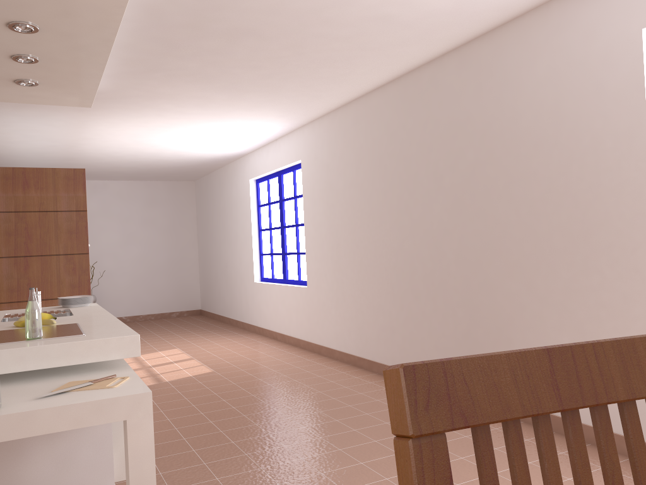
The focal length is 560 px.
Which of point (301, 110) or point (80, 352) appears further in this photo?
point (301, 110)

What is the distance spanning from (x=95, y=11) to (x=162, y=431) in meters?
2.54

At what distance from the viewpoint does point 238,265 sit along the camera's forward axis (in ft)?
27.5

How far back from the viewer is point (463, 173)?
154 inches

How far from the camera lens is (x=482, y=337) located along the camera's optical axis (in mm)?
3807

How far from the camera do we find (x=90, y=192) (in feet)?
31.7

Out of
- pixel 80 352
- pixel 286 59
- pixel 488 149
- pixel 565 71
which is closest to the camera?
pixel 80 352

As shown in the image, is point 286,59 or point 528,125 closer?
point 528,125

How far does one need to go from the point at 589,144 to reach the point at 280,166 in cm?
429

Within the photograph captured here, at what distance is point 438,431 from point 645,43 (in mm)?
2972

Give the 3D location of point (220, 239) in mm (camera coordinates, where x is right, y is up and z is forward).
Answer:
(-1680, 47, 9167)

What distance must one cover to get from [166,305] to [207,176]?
2488 mm

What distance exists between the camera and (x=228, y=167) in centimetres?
865

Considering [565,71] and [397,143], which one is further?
[397,143]

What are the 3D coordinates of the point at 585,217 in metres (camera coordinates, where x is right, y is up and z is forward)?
(1.44, 0.14, 3.06)

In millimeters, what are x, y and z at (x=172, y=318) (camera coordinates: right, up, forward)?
(-2706, -1367, 10061)

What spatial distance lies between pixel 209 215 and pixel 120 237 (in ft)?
5.41

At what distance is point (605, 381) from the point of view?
19.5 inches

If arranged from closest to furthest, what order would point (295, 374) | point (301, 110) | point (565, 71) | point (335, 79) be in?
point (565, 71) → point (335, 79) → point (295, 374) → point (301, 110)

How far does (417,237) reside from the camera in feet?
14.5

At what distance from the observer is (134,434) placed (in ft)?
6.79

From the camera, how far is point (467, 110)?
12.7 ft

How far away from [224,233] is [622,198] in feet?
22.4
